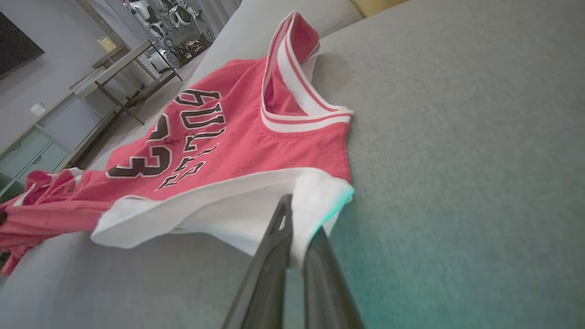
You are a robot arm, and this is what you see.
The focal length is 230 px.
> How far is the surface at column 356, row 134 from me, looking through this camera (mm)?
Roughly 186 millimetres from the viewpoint.
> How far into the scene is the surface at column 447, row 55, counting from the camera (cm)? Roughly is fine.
20 centimetres or so.
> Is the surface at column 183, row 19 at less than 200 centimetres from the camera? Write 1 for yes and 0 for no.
0
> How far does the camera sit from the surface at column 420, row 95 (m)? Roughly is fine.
The camera is 0.18 metres from the surface at column 420, row 95.
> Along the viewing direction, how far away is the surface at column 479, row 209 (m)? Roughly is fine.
Depth: 0.12 metres.
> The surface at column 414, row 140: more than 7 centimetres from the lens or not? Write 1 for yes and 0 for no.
1
